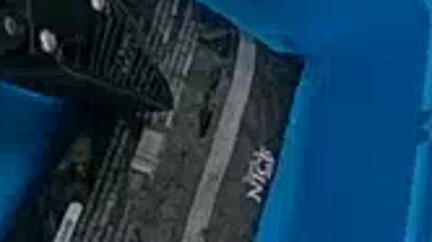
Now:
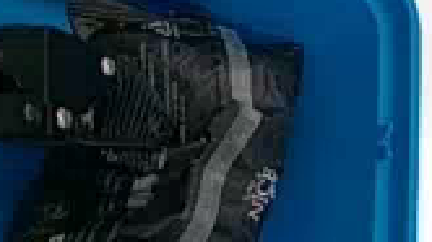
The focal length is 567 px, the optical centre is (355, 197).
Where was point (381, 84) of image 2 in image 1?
[427, 74]
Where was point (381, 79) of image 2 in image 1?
[428, 70]
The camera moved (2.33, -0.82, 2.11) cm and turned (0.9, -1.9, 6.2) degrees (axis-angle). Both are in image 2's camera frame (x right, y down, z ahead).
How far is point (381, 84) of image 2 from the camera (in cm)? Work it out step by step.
Same point in image 1: (427, 74)
Lens distortion: small
Without the rotation = (427, 74) rotated by (-0.9, 1.9, -6.2) degrees = (433, 75)
Shift in x = 433 - 381 = 52 px
Pixels from centre = 433 - 355 = 78 px
Depth = (focal length · move right - pixels from centre · move ahead) / shift = (567 · 2.33 - 78 · 2.11) / 52 = (1321.11 - 164.58) / 52 = 1156.53 / 52 = 22.2 cm
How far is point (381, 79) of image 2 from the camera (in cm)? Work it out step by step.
Same point in image 1: (428, 70)
Lens distortion: small
Without the rotation = (428, 70) rotated by (-0.9, 1.9, -6.2) degrees = (433, 71)
Shift in x = 433 - 381 = 52 px
Pixels from centre = 433 - 355 = 78 px
Depth = (focal length · move right - pixels from centre · move ahead) / shift = (567 · 2.33 - 78 · 2.11) / 52 = (1321.11 - 164.58) / 52 = 1156.53 / 52 = 22.2 cm
